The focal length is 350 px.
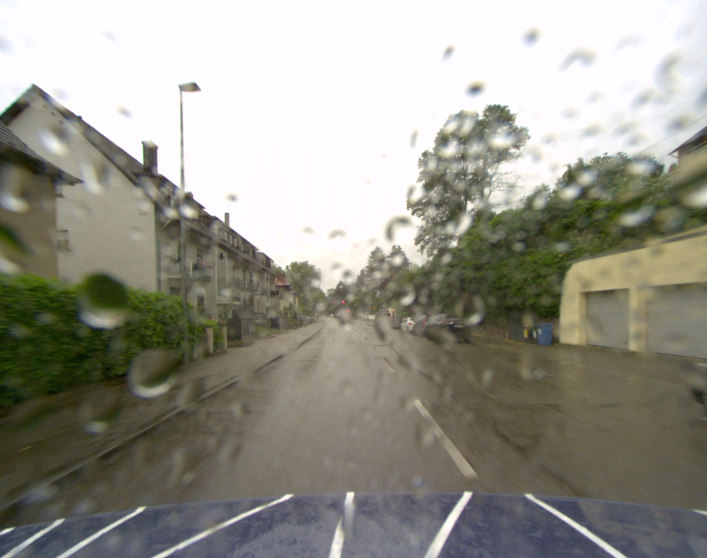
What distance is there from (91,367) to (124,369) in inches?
34.6

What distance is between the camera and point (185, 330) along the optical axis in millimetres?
10259

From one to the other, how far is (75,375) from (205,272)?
50.0 ft

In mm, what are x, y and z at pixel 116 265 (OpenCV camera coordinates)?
(-12028, -633, 17793)

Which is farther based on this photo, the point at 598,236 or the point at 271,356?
the point at 598,236

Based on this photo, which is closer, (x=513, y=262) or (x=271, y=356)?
(x=271, y=356)

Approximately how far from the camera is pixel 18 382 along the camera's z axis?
5136 millimetres

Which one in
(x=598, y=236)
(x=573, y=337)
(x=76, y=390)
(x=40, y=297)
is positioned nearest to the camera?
(x=40, y=297)

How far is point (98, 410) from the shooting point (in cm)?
598

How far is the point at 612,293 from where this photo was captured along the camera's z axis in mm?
13741

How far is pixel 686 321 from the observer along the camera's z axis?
10833mm

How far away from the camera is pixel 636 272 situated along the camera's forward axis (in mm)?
12410

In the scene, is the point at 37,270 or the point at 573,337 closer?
the point at 37,270

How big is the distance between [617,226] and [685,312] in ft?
20.2

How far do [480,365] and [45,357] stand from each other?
1049 cm

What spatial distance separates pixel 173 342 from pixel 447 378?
24.5 ft

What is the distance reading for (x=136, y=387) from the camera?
7930 mm

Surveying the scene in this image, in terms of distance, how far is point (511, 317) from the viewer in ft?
71.2

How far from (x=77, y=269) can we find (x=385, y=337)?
1775 cm

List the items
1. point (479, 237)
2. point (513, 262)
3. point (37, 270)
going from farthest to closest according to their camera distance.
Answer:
point (479, 237) > point (513, 262) > point (37, 270)

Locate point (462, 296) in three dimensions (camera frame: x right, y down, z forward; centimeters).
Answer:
(868, 149, 2791)

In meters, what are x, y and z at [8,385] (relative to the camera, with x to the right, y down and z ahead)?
(-5.09, 1.57, 4.94)

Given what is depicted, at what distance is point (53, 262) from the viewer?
1156 centimetres
